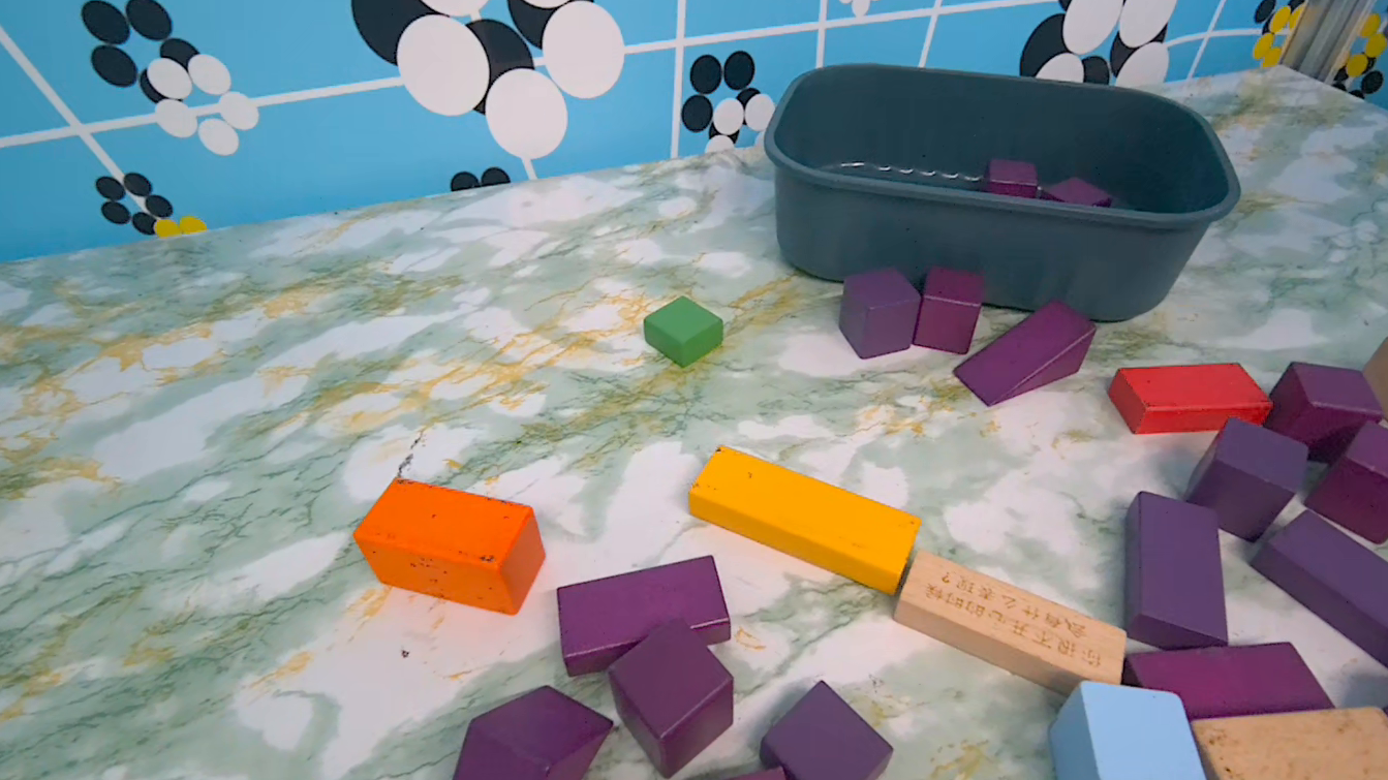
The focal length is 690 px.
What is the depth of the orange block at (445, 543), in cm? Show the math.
True size ~ 6.7 cm
Endpoints: (361, 524), (541, 565)
Size in the image = sqrt((541 - 361)**2 + (565 - 524)**2) = 185 px
Depth = focal length * true size / size in the image = 690 * 6.7 / 185 = 25.0 cm
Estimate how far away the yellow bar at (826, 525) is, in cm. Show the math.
True size ~ 8.9 cm
Endpoints: (701, 475), (908, 558)
Size in the image = sqrt((908 - 701)**2 + (558 - 475)**2) = 223 px
Depth = focal length * true size / size in the image = 690 * 8.9 / 223 = 27.5 cm
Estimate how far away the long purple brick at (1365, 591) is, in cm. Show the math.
True size ~ 3.1 cm
Endpoints: (1338, 632), (1386, 562)
Size in the image = sqrt((1386 - 1338)**2 + (632 - 562)**2) = 85 px
Depth = focal length * true size / size in the image = 690 * 3.1 / 85 = 25.2 cm
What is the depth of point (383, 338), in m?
0.380
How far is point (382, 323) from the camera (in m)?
0.390
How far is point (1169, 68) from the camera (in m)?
0.644
